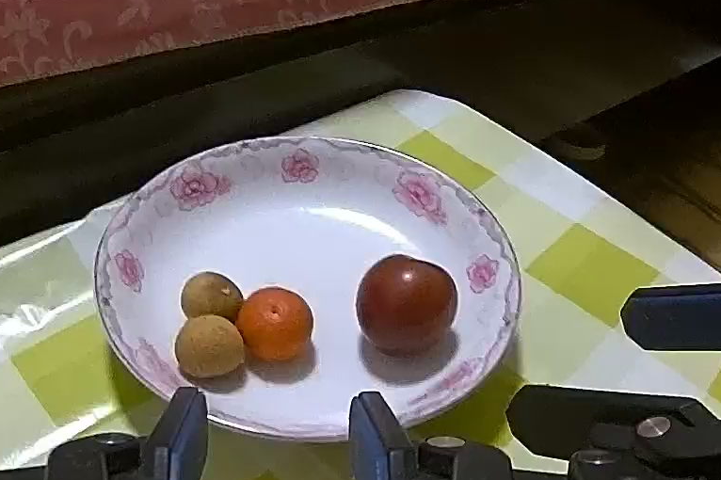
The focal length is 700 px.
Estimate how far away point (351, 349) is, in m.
0.29
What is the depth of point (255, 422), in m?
0.25
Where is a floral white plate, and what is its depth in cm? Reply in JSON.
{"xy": [302, 216], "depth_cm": 35.3}
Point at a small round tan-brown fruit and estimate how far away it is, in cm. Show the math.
Position in the image: (208, 347)
Edges: (175, 351), (242, 341)
Size in pixels = √((242 − 175)² + (351 − 341)²) = 68 px
Physical size ≈ 2.6 cm
Depth = focal length × physical size / size in pixels = 700 × 2.6 / 68 = 26.8 cm
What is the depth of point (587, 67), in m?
0.60
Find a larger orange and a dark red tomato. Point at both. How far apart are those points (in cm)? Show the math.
Larger orange: pixel (276, 322), depth ≈ 27.5 cm
Dark red tomato: pixel (407, 301), depth ≈ 26.9 cm
Offset in the image plane ≈ 5.2 cm
Depth offset = 27.5 − 26.9 = 0.6 cm
Straight-line distance = √(offset in the image plane² + depth offset²) = √(5.2² + 0.6²) = 5.2 cm
